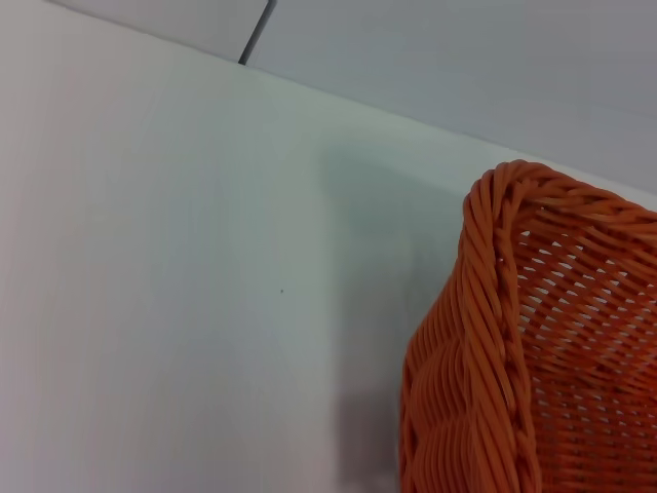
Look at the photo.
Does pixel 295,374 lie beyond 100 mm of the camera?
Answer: Yes
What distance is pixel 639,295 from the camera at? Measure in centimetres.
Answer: About 29.0 cm from the camera.
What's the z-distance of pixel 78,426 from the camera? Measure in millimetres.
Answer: 210 mm.
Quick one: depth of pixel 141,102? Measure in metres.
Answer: Estimated at 0.295 m.
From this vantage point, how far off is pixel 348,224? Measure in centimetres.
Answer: It's roughly 31.9 cm from the lens.
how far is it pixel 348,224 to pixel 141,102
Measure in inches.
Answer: About 4.6 in apart.
